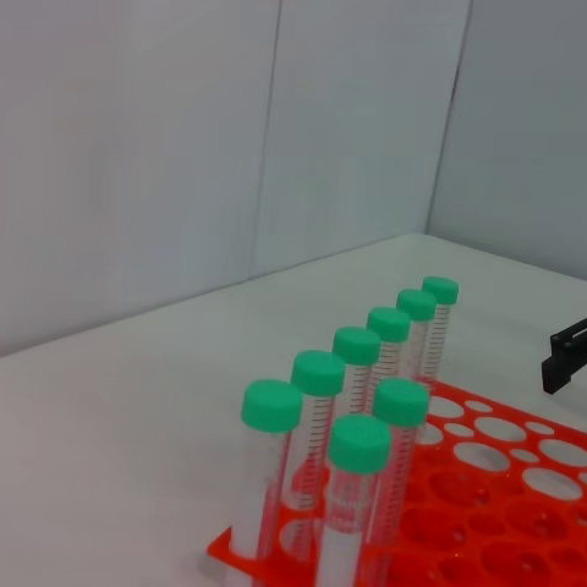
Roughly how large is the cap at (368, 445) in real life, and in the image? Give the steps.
True span ≈ 2.0 cm
Edges: (330, 438), (389, 449)
Apparent span = √((389 - 330)² + (449 - 438)²) = 60 px
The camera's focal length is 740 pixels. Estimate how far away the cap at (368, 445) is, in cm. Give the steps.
Distance from the camera = focal length × true span / apparent span = 740 × 2.0 / 60 = 24.7 cm
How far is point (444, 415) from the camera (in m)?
0.43
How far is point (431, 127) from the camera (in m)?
0.95
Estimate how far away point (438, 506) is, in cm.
32.9
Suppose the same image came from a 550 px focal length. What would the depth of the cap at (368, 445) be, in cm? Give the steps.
Distance from the camera = focal length × true span / apparent span = 550 × 2.0 / 60 = 18.3 cm
